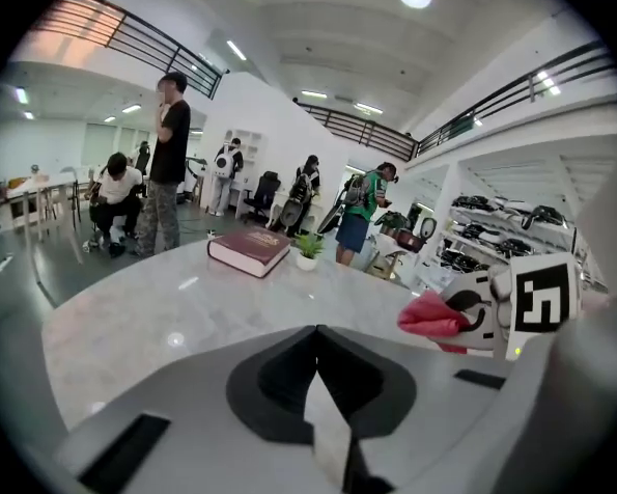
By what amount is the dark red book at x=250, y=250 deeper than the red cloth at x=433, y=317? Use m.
That's about 0.20 m.

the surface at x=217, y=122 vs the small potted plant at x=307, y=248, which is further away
The farther one is the surface at x=217, y=122.

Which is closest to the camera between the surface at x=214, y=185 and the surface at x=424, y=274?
It looks like the surface at x=424, y=274 is nearer.

